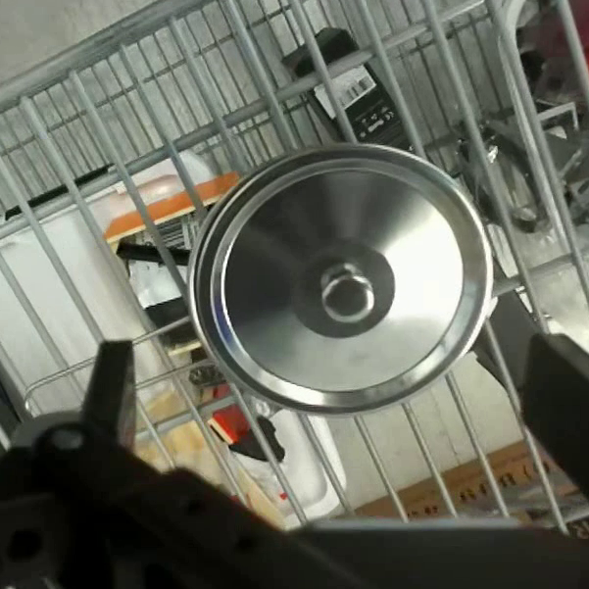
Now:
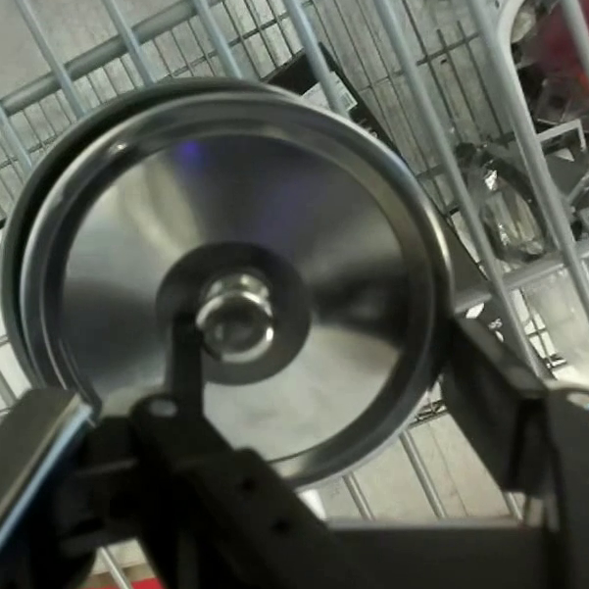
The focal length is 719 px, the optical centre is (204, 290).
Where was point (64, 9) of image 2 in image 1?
out of view
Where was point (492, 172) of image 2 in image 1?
[494, 148]
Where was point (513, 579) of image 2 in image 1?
on the gripper
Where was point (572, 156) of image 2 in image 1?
[565, 134]
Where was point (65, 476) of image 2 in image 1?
on the gripper
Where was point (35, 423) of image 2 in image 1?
on the gripper
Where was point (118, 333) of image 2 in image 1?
[265, 314]
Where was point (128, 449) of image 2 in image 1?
on the gripper
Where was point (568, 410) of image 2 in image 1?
on the gripper
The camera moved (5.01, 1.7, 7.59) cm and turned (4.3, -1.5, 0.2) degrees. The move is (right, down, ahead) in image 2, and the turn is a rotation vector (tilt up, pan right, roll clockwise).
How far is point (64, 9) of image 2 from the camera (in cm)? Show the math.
Match in image 1: out of view, so can't triangulate
Depth ≈ 85.1 cm
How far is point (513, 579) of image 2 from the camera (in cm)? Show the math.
Match in image 1: it moves with the camera, so can't triangulate
Depth ≈ 8.8 cm
